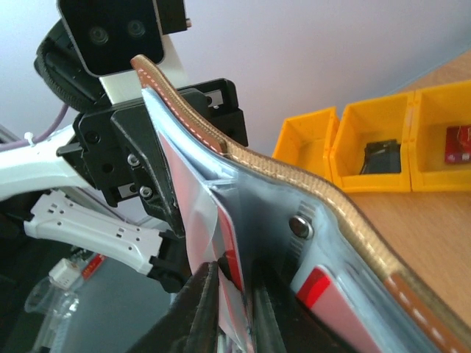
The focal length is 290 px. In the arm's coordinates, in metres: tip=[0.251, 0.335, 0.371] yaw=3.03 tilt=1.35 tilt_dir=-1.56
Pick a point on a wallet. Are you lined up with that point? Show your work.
Wallet: at (252, 207)
Going straight down, the gripper lands at: (235, 276)
Gap right in the picture ≈ 0.018 m
Gap up in the picture ≈ 0.006 m
Picture right, in the arm's axes = (cos(yaw), sin(yaw)) = (cos(3.03), sin(3.03)) = (-0.994, 0.111)
Picture up, in the arm's axes = (-sin(yaw), cos(yaw)) = (-0.111, -0.994)
Move = gap right × picture right + gap up × picture up = 0.018 × (-0.994, 0.111) + 0.006 × (-0.111, -0.994) = (-0.019, -0.004) m
Target = tip + move = (0.251, 0.335) + (-0.019, -0.004) = (0.232, 0.331) m
Length of the move = √((-0.019)² + (-0.004)²) = 0.019 m
Lined up (within 0.02 m)? 0.019 < 0.02, so yes
